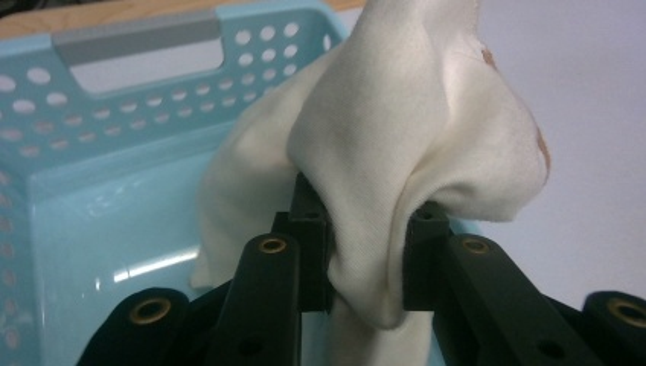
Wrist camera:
closer to viewer the basket at (115, 189) vs the cloth at (396, 153) ... cloth
camera depth of the spot at pixel (147, 139) (centimeters) ... 23
depth separation the spot at pixel (591, 301) to the spot at pixel (323, 127) (centimeters) ... 3
